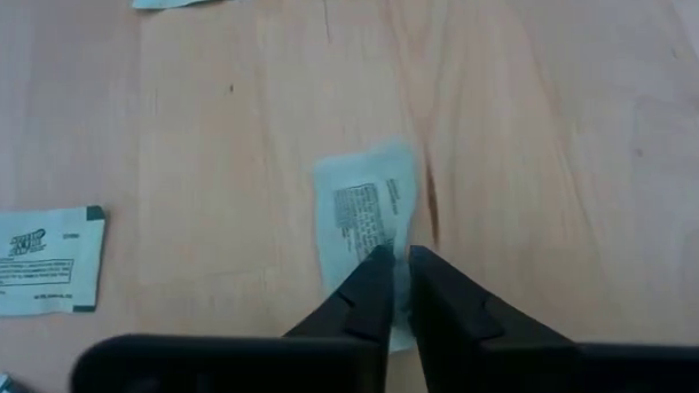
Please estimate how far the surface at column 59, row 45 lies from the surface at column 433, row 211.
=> 0.142 meters.
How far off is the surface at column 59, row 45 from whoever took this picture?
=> 0.132 meters.
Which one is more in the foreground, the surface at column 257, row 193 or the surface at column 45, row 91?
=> The surface at column 257, row 193.
